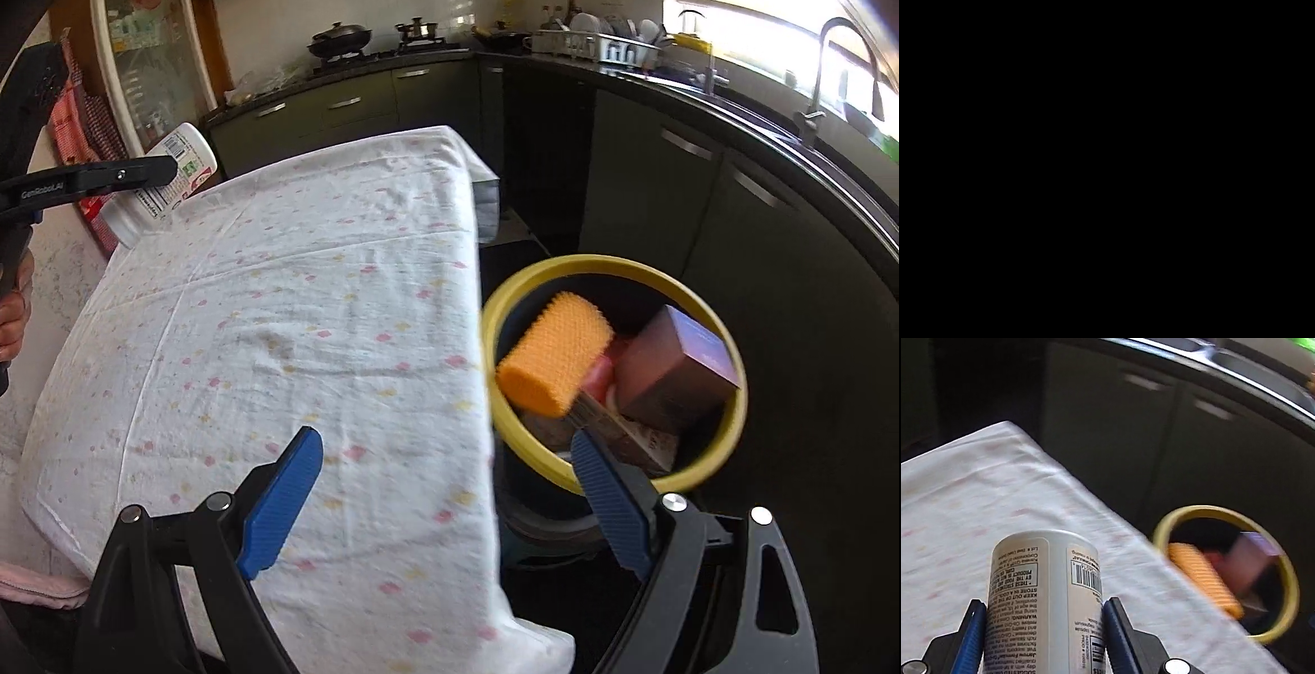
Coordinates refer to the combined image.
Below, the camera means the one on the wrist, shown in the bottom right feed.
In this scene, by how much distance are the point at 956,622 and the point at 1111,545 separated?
0.172 metres

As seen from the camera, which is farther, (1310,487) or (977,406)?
(977,406)

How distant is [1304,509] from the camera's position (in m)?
0.694

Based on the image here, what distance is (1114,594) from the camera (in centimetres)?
28.6

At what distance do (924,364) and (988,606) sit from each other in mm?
1412

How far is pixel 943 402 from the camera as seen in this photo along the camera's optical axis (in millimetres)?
1197

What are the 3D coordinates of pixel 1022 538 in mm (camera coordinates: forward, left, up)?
(113, 32, -12)

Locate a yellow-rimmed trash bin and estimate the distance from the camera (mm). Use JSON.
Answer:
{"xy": [1285, 564], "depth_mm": 434}

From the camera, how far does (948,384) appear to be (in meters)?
1.115

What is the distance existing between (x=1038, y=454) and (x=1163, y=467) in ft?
1.670

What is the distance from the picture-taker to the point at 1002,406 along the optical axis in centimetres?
104.5

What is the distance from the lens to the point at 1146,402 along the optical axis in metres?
0.785

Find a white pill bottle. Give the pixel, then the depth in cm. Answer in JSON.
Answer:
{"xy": [1044, 641], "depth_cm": 9.1}

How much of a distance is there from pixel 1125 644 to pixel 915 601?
22.7cm

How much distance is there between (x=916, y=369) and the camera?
1.159 meters

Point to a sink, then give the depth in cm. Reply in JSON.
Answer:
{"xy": [1261, 376], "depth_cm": 90.3}

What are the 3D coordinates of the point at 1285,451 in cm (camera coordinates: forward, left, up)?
(65.7, -42.7, 13.2)

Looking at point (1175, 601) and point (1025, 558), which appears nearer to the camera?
point (1025, 558)

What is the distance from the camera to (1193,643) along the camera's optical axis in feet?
0.867

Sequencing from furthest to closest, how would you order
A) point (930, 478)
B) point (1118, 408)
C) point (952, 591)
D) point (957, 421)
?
point (957, 421)
point (1118, 408)
point (930, 478)
point (952, 591)
